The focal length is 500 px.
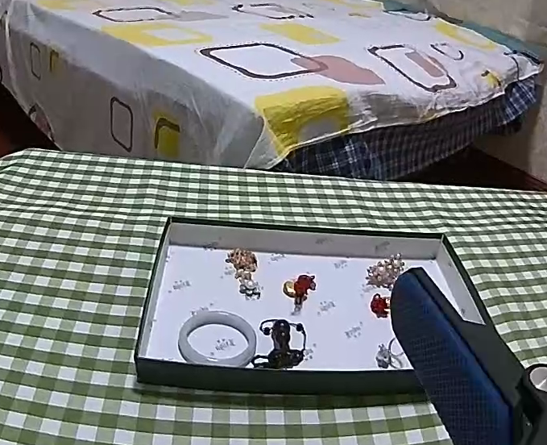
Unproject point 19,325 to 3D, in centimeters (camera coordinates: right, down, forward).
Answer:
(-22.9, 10.4, 41.3)

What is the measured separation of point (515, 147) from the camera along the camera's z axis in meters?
1.866

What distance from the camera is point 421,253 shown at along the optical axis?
58.8 centimetres

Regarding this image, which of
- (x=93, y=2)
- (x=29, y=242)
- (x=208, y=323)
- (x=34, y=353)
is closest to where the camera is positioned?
(x=34, y=353)

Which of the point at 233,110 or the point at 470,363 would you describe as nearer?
the point at 470,363

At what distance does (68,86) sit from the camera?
1211 mm

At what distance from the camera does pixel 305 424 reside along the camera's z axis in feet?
1.253

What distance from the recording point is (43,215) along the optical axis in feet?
1.840

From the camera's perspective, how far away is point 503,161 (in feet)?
6.325

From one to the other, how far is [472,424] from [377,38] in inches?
56.80

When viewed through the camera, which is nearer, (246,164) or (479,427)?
(479,427)

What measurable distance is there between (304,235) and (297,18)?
115.4 centimetres

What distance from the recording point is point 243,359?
1.387ft

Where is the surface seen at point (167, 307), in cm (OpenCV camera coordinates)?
(-10.1, 8.4, 47.2)

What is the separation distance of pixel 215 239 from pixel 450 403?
0.476 metres

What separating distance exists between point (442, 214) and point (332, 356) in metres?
0.360

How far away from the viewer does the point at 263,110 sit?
30.39 inches

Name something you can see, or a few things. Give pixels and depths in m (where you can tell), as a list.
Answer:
- bed [232,53]: 0.998 m
- shallow dark-rimmed tray [276,381]: 0.391 m
- pale bangle [220,339]
